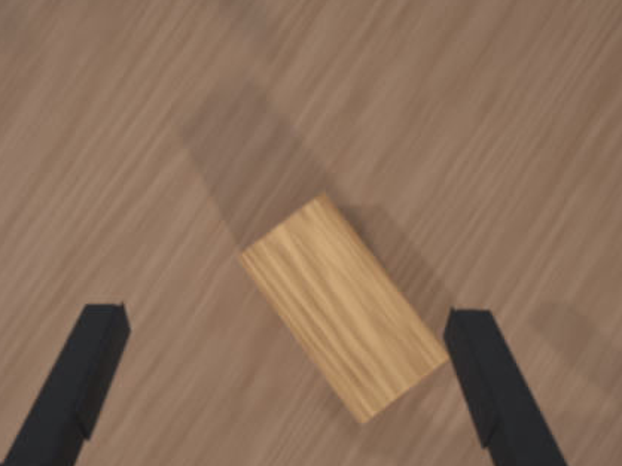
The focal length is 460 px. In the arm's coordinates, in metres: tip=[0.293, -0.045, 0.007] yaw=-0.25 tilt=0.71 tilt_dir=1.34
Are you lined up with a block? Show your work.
Block: pixel (342, 307)
Spot straight below the gripper: (287, 311)
Offset right in the image ≈ 0.018 m
Offset up in the image ≈ 0.002 m
Image right, in the arm's axes = (cos(yaw), sin(yaw)) = (cos(-0.25), sin(-0.25)) = (0.969, -0.247)
Image up, in the arm's axes = (-sin(yaw), cos(yaw)) = (0.247, 0.969)
Move = offset right · image right + offset up · image up = 0.018 · (0.969, -0.247) + 0.002 · (0.247, 0.969) = (0.018, -0.003) m
New position = tip + move = (0.293, -0.045) + (0.018, -0.003) = (0.311, -0.048) m
Length of the move = √(0.018² + (-0.003)²) = 0.018 m
Lined up (within 0.02 m)? 0.018 < 0.02, so yes
